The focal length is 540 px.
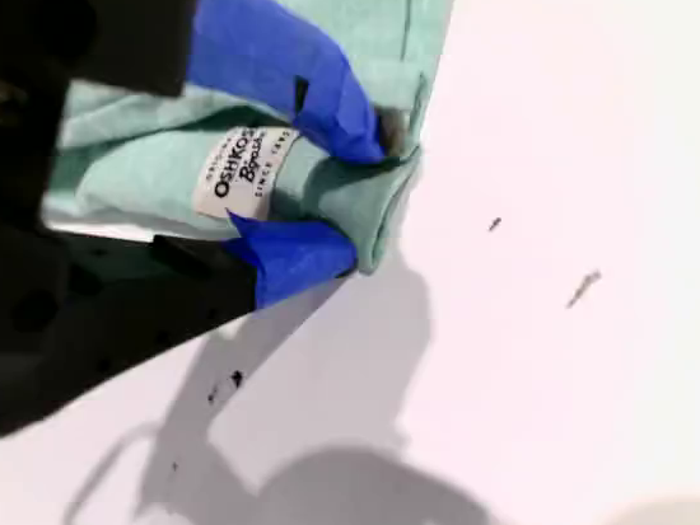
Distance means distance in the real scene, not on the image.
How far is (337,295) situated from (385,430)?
0.101 feet

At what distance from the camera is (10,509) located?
0.475 feet

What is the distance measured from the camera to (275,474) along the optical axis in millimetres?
109

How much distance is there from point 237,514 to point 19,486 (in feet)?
0.22

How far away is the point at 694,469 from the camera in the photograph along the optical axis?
0.08 m

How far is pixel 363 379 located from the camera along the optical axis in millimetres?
104

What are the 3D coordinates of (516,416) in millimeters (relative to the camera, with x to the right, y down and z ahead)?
(28, 28, 89)

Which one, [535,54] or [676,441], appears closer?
[676,441]

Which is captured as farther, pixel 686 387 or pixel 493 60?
pixel 493 60

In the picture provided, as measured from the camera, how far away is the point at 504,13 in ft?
0.37

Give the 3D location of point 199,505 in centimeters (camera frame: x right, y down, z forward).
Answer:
(-3.0, 5.5, 11.6)

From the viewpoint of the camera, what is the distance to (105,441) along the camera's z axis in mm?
135

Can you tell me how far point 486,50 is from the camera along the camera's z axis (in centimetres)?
11.3

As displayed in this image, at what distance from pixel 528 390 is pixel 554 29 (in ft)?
0.25

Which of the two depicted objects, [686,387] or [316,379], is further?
[316,379]

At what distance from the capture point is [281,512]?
10.6cm

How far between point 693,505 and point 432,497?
39 mm

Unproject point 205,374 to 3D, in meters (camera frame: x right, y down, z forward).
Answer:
(-0.032, 0.028, 0.126)

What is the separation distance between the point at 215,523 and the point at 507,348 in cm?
7.0

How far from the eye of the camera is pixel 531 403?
0.09 meters
